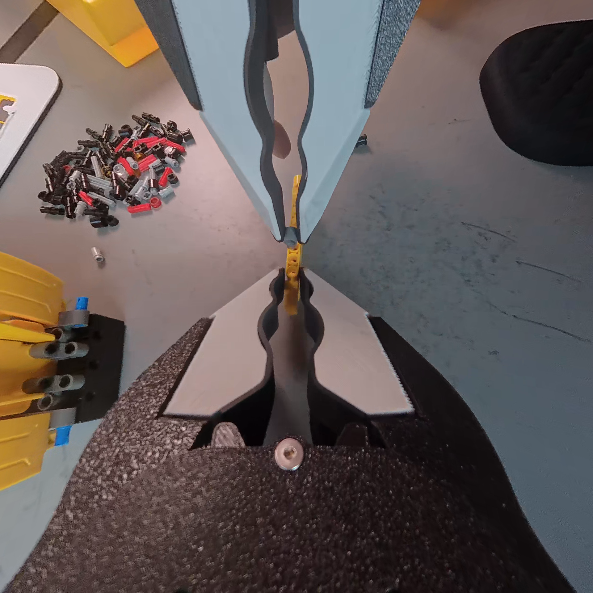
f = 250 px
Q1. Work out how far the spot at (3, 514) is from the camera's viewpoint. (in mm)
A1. Close to 135 mm.

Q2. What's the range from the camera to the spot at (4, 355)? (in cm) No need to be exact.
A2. 11 cm from the camera.

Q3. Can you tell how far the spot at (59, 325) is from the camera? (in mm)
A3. I'd estimate 130 mm.

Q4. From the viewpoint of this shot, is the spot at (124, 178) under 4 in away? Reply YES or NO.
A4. NO

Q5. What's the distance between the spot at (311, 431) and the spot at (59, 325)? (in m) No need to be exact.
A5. It's about 0.15 m.

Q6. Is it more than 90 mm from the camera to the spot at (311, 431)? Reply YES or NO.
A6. YES

